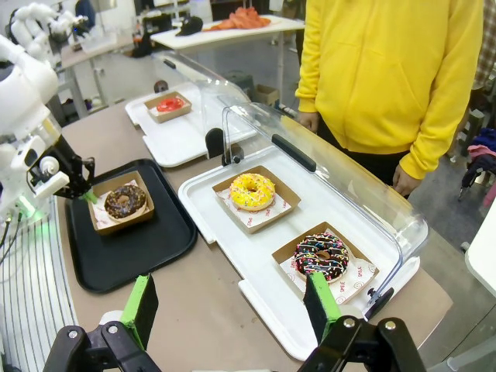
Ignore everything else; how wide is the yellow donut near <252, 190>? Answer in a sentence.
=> The breadth of the yellow donut near <252, 190> is about 90 mm.
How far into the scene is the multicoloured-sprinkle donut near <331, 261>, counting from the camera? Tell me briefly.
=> The depth at the multicoloured-sprinkle donut near <331, 261> is 438 mm.
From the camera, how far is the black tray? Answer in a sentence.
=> Looking through the camera, the black tray is about 499 mm away.
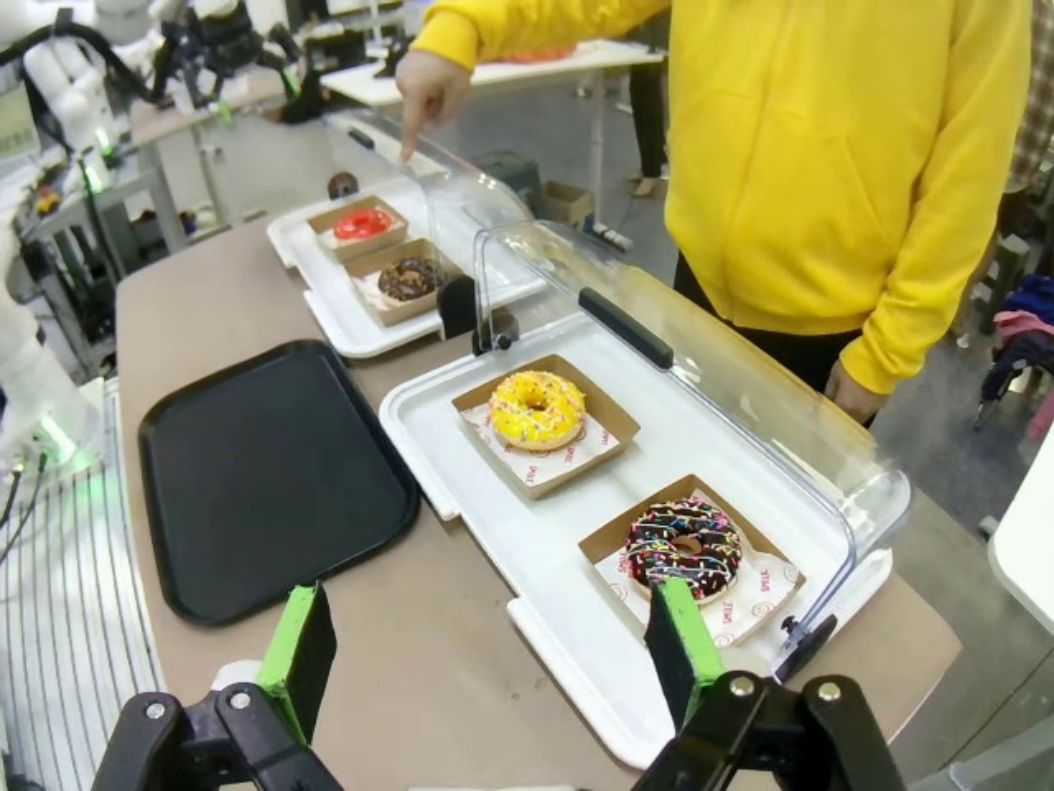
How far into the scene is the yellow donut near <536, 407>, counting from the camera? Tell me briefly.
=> The depth at the yellow donut near <536, 407> is 583 mm.
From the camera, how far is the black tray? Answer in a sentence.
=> Looking through the camera, the black tray is about 563 mm away.
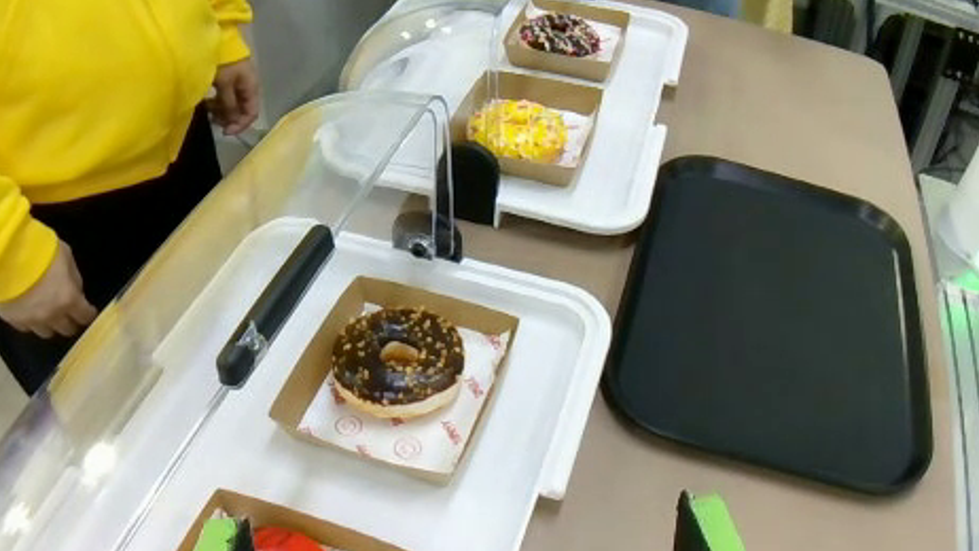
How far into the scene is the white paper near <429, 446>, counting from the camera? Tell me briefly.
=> The depth at the white paper near <429, 446> is 504 mm.
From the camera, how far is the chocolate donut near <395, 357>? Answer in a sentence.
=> Looking through the camera, the chocolate donut near <395, 357> is about 529 mm away.
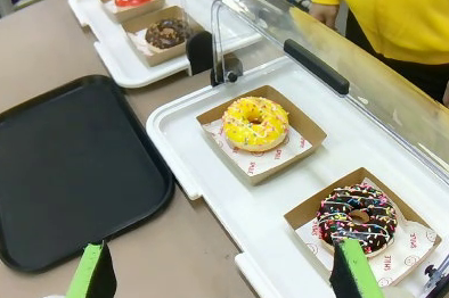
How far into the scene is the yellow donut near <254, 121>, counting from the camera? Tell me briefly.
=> The depth at the yellow donut near <254, 121> is 583 mm.
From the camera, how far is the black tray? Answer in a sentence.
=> Looking through the camera, the black tray is about 565 mm away.
